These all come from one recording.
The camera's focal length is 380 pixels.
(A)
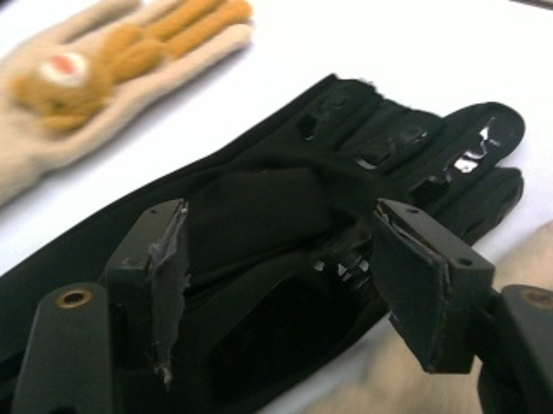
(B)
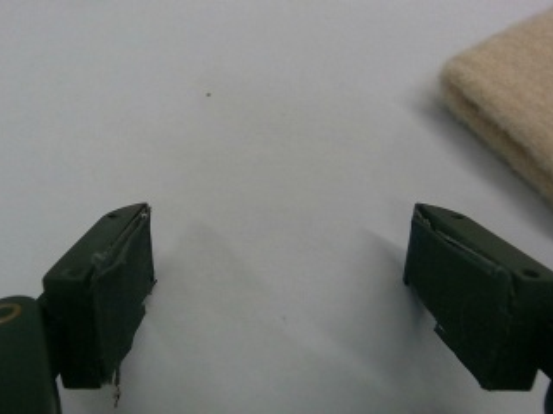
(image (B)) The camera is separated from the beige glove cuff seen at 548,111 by 12 centimeters.
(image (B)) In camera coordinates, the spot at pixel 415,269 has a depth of 9 centimeters.
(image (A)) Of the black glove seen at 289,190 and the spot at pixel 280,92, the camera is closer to the black glove seen at 289,190.
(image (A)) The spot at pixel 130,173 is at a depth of 17 centimeters.
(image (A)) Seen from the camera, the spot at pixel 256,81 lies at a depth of 20 centimeters.
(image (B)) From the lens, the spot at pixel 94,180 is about 12 centimeters away.
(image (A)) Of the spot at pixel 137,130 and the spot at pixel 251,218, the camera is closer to the spot at pixel 251,218.
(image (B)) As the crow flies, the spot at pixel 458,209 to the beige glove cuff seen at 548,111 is 4 centimeters.
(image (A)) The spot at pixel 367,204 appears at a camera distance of 13 centimeters.
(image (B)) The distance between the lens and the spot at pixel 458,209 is 12 centimeters.
